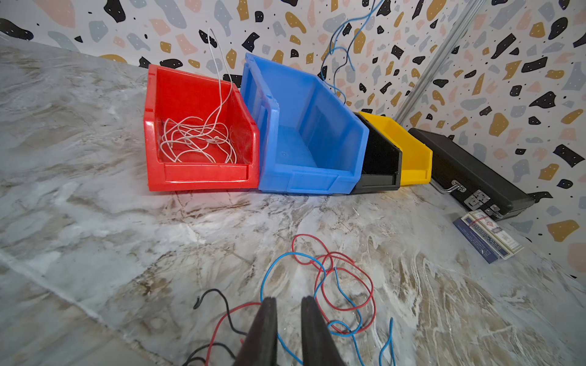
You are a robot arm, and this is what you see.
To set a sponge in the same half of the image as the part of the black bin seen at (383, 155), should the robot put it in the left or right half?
right
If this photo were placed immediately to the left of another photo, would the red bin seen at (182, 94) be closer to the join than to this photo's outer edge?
no
